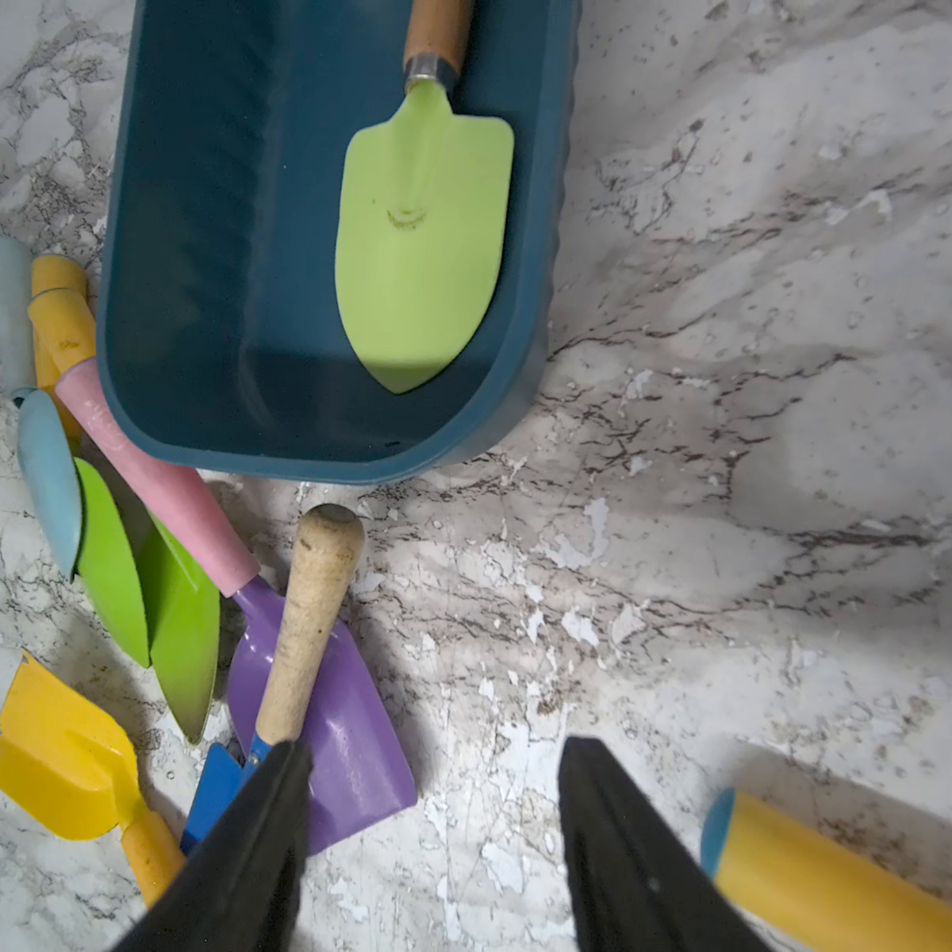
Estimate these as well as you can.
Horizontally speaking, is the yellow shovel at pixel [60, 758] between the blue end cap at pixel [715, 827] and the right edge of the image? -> no
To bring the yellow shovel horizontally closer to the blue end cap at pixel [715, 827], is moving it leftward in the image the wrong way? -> yes
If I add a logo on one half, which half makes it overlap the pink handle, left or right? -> left
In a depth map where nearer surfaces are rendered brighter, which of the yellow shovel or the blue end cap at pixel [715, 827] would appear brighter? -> the blue end cap
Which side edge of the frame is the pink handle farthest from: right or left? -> right
